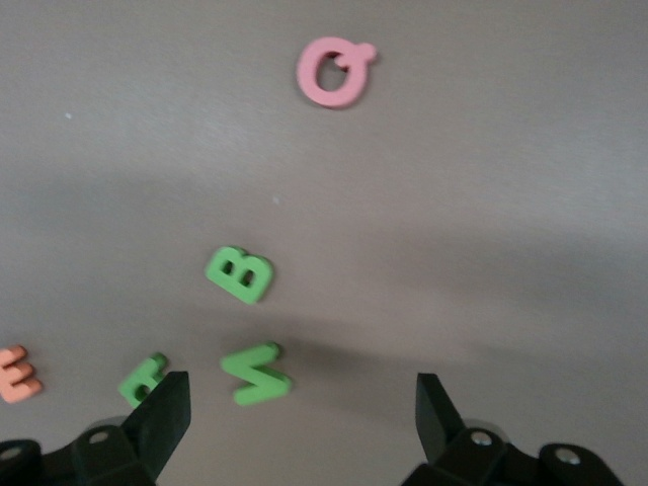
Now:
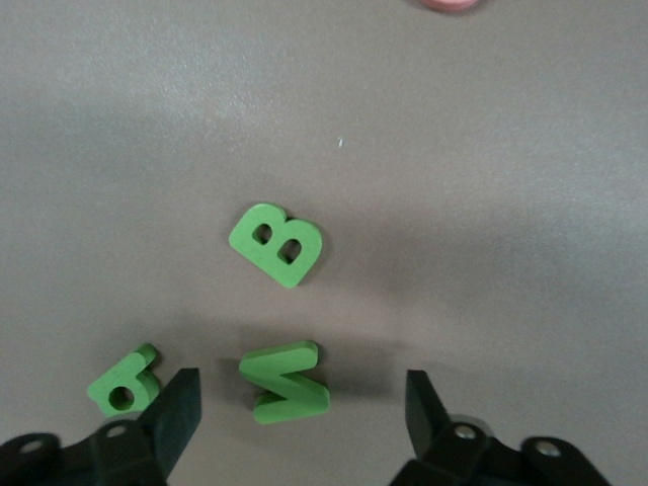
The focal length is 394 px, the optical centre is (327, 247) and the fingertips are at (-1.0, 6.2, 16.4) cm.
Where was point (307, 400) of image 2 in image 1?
[273, 385]
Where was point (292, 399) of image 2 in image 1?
[261, 385]
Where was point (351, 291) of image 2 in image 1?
[296, 303]
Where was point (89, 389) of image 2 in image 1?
[119, 387]
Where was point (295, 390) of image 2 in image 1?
[262, 378]
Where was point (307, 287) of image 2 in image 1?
[263, 302]
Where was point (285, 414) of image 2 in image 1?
[257, 397]
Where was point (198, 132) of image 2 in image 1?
[175, 198]
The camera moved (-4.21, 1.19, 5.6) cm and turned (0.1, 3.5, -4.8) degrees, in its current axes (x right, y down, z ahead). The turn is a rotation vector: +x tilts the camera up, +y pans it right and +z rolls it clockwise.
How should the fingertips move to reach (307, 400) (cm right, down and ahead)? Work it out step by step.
Match in image 1: (273, 385)
Lens distortion: small
With the camera's turn undone = (273, 385) rotated by (-0.1, -3.5, 4.8) degrees = (237, 381)
Parallax in x = 237 − 307 = -70 px
Pixels from centre = 237 − 327 = -90 px
Depth = (focal length × move right − pixels from centre × move ahead) / parallax = (394 × (-4.21) − (-90) × 5.6) / (-70) = (-1658.74 − (-504)) / (-70) = -1154.74 / (-70) = 16.5 cm
Right of the camera = (x − centre x) × depth / focal length = (307 − 327) × 16.5 / 394 = -0.8 cm
Down from the camera = (y − centre y) × depth / focal length = (400 − 247) × 16.5 / 394 = 6.4 cm
Offset = (right, down, depth) − fingertips = (-0.8, 6.4, 16.5) − (-1.0, 6.2, 16.4) = (0.2, 0.2, 0.1) cm
Between the fingers? yes
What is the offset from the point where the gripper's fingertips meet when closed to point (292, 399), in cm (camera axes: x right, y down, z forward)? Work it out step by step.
Match in image 1: (261, 385)
Lens distortion: small
With the camera's turn undone = (261, 385) rotated by (-0.1, -3.5, 4.8) degrees = (224, 380)
Parallax in x = 224 − 292 = -68 px
Pixels from centre = 224 − 327 = -103 px
Depth = (focal length × move right − pixels from centre × move ahead) / parallax = (394 × (-4.21) − (-103) × 5.6) / (-68) = (-1658.74 − (-576.8)) / (-68) = -1081.94 / (-68) = 15.9 cm
Right of the camera = (x − centre x) × depth / focal length = (292 − 327) × 15.9 / 394 = -1.4 cm
Down from the camera = (y − centre y) × depth / focal length = (399 − 247) × 15.9 / 394 = 6.1 cm
Offset = (right, down, depth) − fingertips = (-1.4, 6.1, 15.9) − (-1.0, 6.2, 16.4) = (-0.4, -0.1, -0.5) cm
Between the fingers? yes
